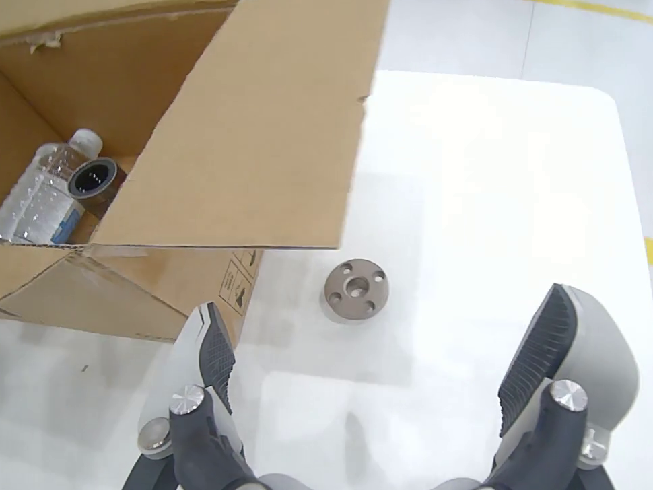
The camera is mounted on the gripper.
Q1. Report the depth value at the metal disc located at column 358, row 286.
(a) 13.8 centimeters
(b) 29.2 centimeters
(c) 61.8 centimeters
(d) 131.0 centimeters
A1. (b) 29.2 centimeters

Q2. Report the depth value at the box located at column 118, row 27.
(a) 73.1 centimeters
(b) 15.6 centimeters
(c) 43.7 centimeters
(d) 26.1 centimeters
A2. (d) 26.1 centimeters

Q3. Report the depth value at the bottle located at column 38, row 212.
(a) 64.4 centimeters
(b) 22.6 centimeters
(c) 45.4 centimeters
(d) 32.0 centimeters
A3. (d) 32.0 centimeters

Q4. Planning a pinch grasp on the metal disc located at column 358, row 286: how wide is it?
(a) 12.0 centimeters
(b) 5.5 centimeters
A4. (b) 5.5 centimeters

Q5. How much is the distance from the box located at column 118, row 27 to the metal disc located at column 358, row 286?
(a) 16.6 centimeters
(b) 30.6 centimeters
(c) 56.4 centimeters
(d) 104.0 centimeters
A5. (b) 30.6 centimeters

